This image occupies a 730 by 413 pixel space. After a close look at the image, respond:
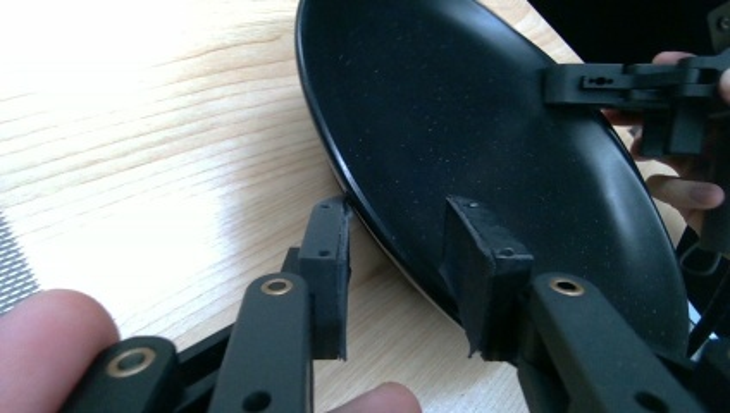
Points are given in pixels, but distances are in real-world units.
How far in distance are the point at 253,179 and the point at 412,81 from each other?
0.097 metres

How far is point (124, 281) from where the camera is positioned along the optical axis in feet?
0.406

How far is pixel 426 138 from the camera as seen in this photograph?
0.612ft

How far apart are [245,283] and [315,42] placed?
0.343 feet

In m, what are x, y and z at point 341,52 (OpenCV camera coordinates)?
(-0.011, -0.072, 0.174)

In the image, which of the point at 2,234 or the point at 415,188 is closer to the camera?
the point at 2,234

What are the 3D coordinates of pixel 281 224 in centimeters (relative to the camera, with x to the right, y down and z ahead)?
(-3.5, 0.8, 15.8)

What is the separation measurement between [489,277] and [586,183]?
0.589ft

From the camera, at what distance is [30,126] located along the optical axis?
133 mm

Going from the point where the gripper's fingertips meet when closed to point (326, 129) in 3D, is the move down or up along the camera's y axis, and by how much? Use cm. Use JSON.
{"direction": "up", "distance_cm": 3.0}

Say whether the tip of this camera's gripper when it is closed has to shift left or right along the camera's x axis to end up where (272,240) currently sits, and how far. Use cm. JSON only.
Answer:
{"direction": "left", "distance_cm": 4.7}

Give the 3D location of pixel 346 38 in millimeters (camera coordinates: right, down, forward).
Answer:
(-9, -81, 178)

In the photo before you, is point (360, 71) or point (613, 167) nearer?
point (360, 71)

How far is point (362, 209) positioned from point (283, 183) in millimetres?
77

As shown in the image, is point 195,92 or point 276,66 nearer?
point 195,92

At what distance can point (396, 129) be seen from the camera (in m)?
0.178

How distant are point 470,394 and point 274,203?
0.386ft

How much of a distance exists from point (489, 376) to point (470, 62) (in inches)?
6.71

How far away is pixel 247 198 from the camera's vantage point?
15.7 centimetres

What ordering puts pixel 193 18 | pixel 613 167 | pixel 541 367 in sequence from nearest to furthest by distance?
pixel 541 367
pixel 193 18
pixel 613 167

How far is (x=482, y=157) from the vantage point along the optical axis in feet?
0.657

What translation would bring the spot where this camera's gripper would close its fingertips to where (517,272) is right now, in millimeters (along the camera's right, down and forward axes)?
(21, 6, -38)

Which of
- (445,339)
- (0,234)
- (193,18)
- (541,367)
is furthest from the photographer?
(193,18)

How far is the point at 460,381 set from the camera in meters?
0.161

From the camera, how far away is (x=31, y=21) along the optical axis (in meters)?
0.152

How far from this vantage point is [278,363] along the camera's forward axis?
5.4cm

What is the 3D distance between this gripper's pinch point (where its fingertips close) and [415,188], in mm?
57
